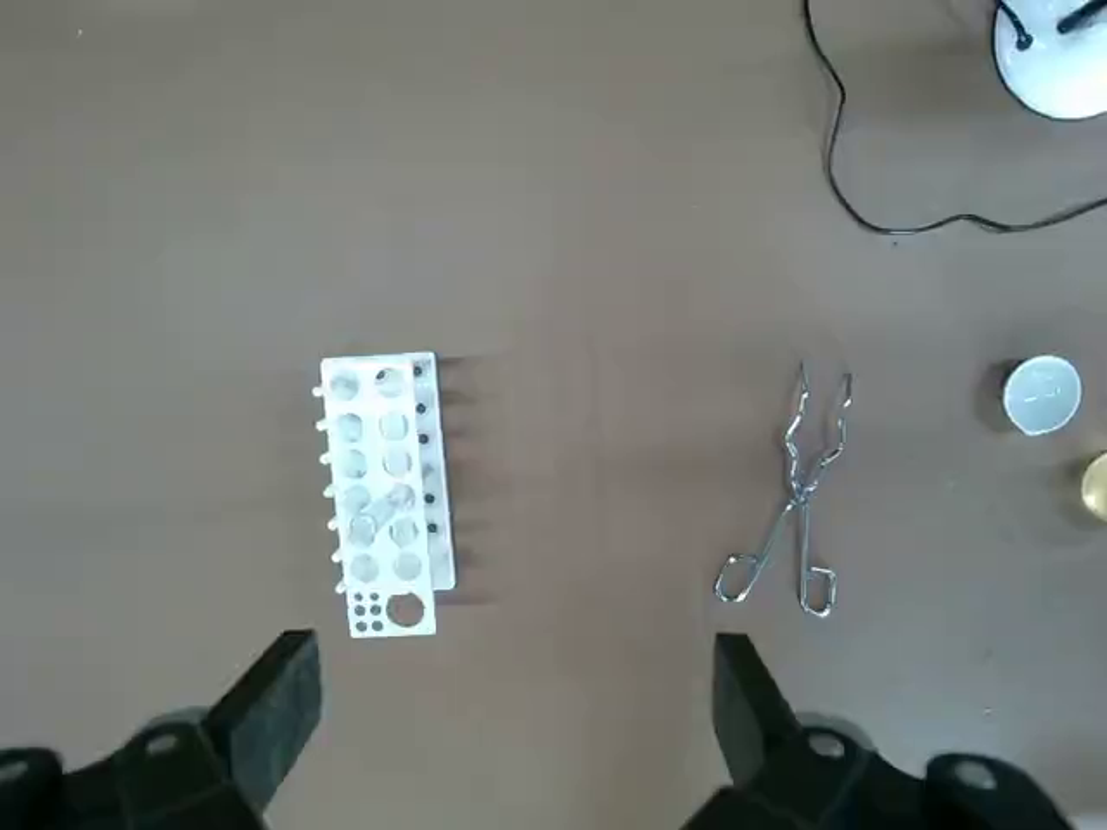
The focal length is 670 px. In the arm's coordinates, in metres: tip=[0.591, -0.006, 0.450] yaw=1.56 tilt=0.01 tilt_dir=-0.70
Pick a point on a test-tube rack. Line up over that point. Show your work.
Test-tube rack: pixel (388, 491)
Where the gripper would land: (558, 413)
Gap right in the picture ~ -0.129 m
Gap up in the picture ~ -0.049 m
Picture right, in the arm's axes = (cos(yaw), sin(yaw)) = (cos(1.56), sin(1.56)) = (0.011, 1.000)
Picture up, in the arm's axes = (-sin(yaw), cos(yaw)) = (-1.000, 0.011)
Move = gap right * picture right + gap up * picture up = -0.129 * (0.011, 1.000) + (-0.049) * (-1.000, 0.011) = (0.048, -0.130) m
New position = tip + move = (0.591, -0.006) + (0.048, -0.130) = (0.639, -0.136) m
Length of the move = sqrt(0.048**2 + (-0.130)**2) = 0.139 m
Lined up before moving (within 0.02 m)? 0.139 >= 0.02, so no
